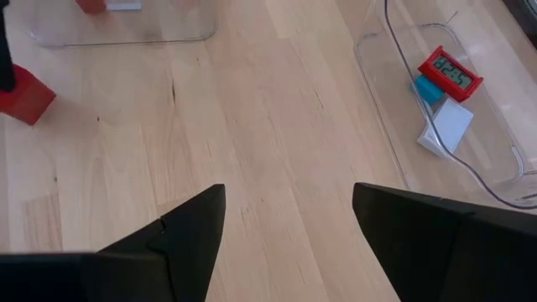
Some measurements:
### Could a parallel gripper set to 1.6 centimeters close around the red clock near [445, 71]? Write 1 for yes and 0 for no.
0

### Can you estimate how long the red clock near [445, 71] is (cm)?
6.2 centimeters

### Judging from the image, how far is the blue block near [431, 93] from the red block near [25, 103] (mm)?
454 millimeters

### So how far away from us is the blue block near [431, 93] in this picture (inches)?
12.7 inches

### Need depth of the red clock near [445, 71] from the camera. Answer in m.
0.313 meters

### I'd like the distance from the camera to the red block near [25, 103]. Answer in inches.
11.2 inches

